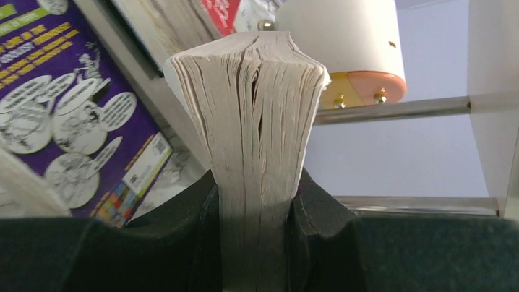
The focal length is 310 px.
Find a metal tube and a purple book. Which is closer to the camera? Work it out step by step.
Metal tube: at (443, 107), depth ≈ 41.7 cm
Purple book: at (52, 102), depth ≈ 23.4 cm
Depths: 23.4 < 41.7
Closer to the camera: purple book
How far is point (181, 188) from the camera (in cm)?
38.7
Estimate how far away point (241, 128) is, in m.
0.095
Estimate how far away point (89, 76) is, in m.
0.265
